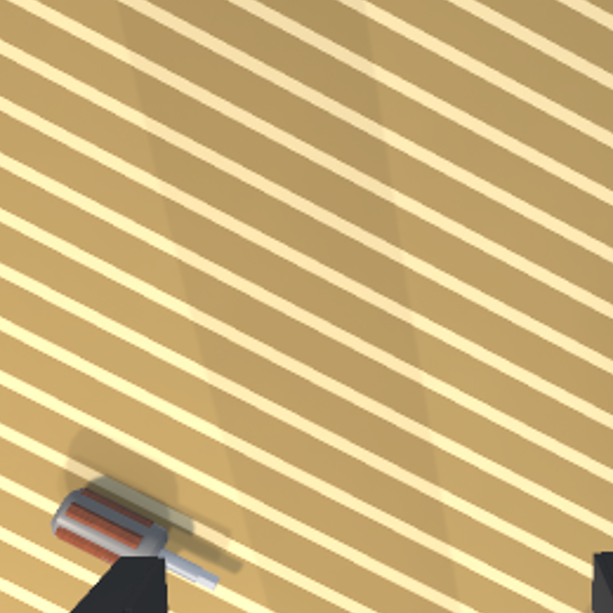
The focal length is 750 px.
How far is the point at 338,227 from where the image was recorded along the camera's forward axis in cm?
36.8

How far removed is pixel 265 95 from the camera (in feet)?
1.19

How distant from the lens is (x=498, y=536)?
0.38 meters

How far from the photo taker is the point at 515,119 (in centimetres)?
34.7

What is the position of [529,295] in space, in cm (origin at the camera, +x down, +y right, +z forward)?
(-0.5, 11.1, 35.8)

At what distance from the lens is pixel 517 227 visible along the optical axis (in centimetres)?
35.4

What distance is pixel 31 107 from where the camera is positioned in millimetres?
382

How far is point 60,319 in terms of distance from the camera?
1.301ft

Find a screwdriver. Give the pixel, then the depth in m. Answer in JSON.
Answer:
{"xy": [119, 534], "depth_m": 0.383}

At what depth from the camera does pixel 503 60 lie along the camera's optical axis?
1.126 feet
